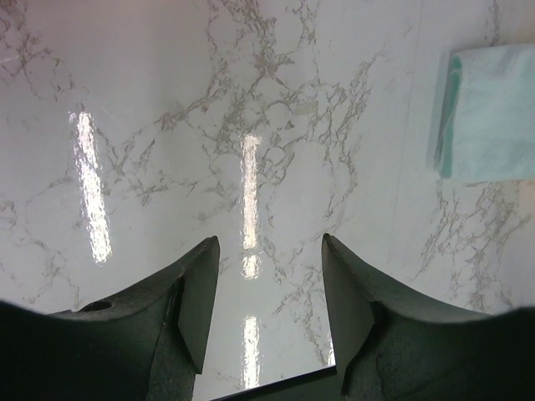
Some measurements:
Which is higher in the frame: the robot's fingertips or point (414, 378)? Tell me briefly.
The robot's fingertips are higher in the frame.
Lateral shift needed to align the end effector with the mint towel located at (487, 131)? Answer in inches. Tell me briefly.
Close to 8.6 inches to the right.
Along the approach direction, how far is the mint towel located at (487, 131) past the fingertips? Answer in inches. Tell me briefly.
Approximately 7.1 inches.
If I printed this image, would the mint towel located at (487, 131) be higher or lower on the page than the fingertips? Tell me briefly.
The mint towel located at (487, 131) is higher in the image.
